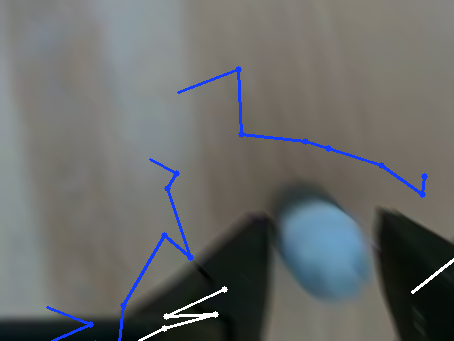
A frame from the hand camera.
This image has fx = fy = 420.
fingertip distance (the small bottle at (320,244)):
1.2 centimetres
